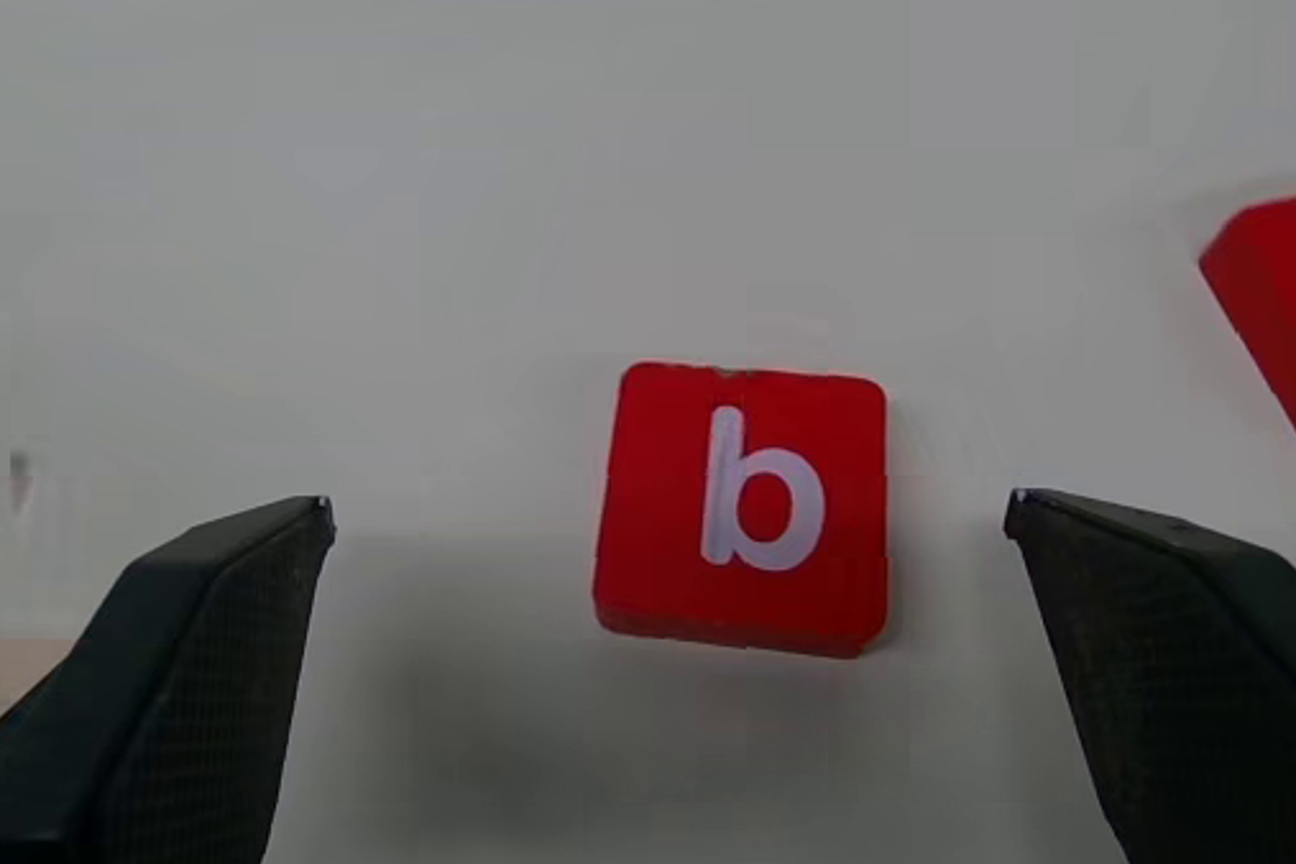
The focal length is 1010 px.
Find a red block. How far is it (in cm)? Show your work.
Location: (745, 486)
Endpoints: (606, 493), (885, 521)
Apparent size = sqrt((885 - 606)^2 + (521 - 493)^2) = 280 px
True size: about 3.2 cm
Depth = focal length * true size / apparent size = 1010 * 3.2 / 280 = 11.5 cm
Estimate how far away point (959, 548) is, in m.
0.123
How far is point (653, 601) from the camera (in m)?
0.114
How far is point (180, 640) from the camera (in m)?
0.068
